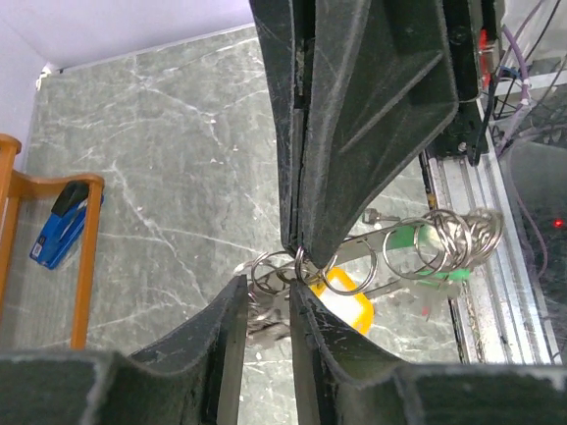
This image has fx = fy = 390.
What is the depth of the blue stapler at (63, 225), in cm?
62.7
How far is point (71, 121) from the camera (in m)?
0.745
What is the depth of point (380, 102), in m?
0.122
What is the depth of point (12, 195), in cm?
67.8
